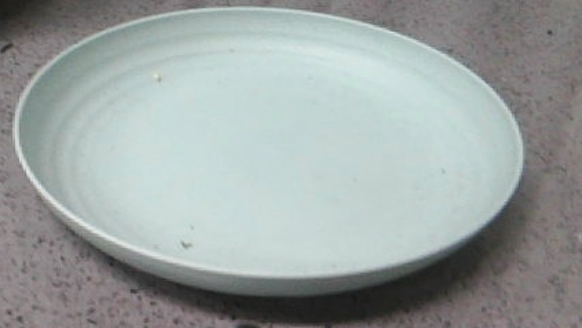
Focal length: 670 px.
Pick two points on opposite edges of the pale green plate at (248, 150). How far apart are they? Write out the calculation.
Actual span ≈ 19.0 cm
Edges: (17, 152), (522, 152)
Span in the image = 522 - 17 = 505 px
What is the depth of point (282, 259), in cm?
24.1
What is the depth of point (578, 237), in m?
0.26
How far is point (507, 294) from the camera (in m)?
0.24
